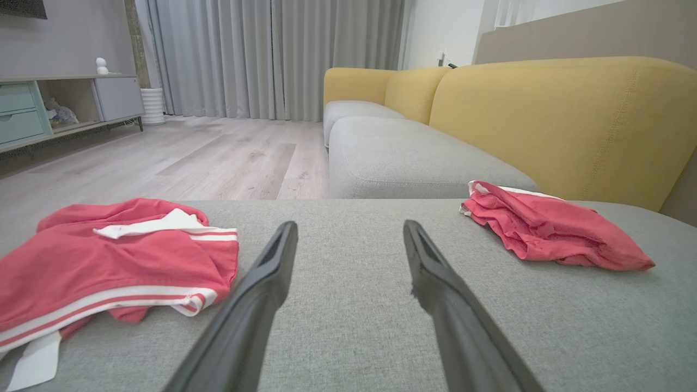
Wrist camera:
The folded red garment at (544, 226) lies at a distance from the low cabinet at (55, 103) of about 2.82 metres.
Of the crumpled garment at (109, 261) and the spot at pixel (257, 164), the camera is closer to the crumpled garment at (109, 261).
Seen from the camera, the folded red garment at (544, 226) lies at a depth of 0.29 metres.
From where the picture was taken, the spot at pixel (533, 308) is about 0.23 metres away.
Of the spot at pixel (345, 50) and the low cabinet at (55, 103), the shallower in depth is the low cabinet at (55, 103).
The camera is separated from the spot at pixel (306, 255) by 0.29 metres.
The spot at pixel (233, 190) and the crumpled garment at (109, 261) sit about 1.22 metres from each other.
Between the spot at pixel (387, 52) and the spot at pixel (306, 255), the distance is 3.68 metres.
